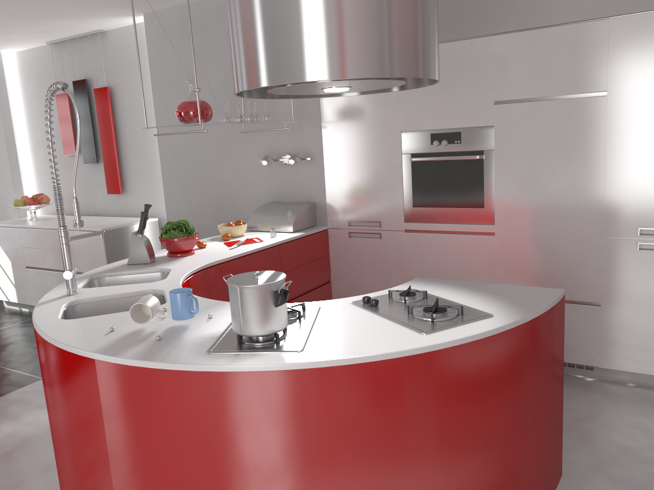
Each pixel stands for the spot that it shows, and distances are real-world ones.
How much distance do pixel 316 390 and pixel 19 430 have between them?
2.37 metres

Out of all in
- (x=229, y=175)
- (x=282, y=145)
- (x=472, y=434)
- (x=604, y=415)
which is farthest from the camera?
(x=229, y=175)

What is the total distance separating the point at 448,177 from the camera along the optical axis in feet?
11.7

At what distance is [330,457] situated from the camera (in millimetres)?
1669

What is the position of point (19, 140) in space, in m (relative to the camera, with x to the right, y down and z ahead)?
(-3.38, -1.15, 6.22)

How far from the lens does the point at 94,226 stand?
4.87m

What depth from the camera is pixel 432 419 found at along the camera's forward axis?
1724mm

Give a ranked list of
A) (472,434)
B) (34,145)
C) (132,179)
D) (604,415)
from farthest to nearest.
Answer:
1. (34,145)
2. (132,179)
3. (604,415)
4. (472,434)

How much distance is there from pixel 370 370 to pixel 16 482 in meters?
2.04

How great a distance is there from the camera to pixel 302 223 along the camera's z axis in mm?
3977

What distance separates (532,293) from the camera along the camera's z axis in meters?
2.13

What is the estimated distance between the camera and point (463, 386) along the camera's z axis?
5.75ft

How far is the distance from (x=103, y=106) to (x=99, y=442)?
4.20 meters

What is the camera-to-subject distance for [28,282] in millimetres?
5427

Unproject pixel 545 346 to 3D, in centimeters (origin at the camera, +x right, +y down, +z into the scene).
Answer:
(77, 36, 200)

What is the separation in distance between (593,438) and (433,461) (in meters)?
1.40

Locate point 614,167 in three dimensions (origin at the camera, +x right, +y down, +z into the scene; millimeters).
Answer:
(1556, -421, 3070)

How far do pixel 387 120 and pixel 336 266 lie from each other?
111cm

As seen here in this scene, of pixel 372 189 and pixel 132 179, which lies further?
pixel 132 179

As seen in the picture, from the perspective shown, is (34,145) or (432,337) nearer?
(432,337)

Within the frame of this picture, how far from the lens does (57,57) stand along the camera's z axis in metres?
5.63

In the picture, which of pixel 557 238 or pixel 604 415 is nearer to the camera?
pixel 604 415

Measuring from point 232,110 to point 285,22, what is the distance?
9.73 feet
